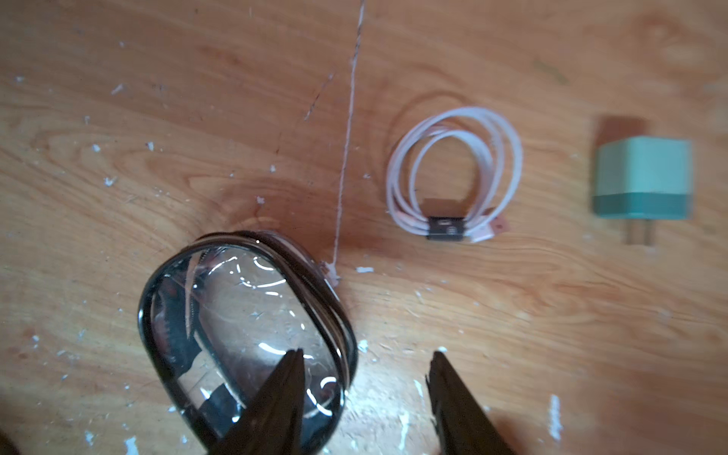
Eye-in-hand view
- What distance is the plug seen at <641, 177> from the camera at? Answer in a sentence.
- The depth at the plug seen at <641, 177> is 149 millimeters.
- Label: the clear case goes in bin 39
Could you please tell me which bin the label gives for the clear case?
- The label gives bin 39 for the clear case.
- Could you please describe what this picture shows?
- A clear case with a black rim, a coiled white cable and a pale green plug-in adapter lie on a scratched wooden surface, with two dark gripper fingers at the bottom edge.
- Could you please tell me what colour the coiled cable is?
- The coiled cable is white.
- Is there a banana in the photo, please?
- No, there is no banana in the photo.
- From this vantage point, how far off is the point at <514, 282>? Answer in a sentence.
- The camera sees the point at <514, 282> at a depth of 165 millimeters.
